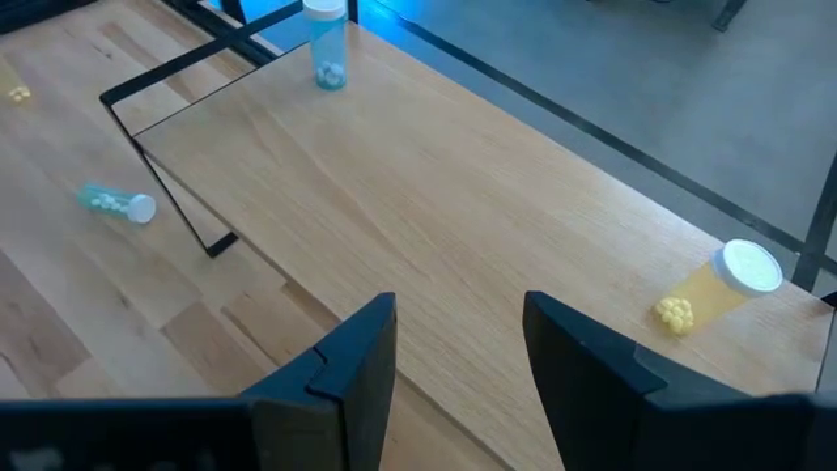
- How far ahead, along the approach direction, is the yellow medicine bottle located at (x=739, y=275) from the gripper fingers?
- roughly 7.0 cm
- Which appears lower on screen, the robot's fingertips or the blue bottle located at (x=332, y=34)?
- the robot's fingertips
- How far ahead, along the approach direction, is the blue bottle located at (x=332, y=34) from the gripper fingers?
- roughly 21.3 cm
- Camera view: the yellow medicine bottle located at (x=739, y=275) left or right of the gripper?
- right
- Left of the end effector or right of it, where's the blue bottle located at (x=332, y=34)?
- left
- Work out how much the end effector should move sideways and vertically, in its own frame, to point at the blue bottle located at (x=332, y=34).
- left 7.4 cm, then up 8.3 cm
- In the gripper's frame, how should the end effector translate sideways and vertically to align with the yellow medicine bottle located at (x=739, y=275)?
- right 12.6 cm, then down 2.5 cm
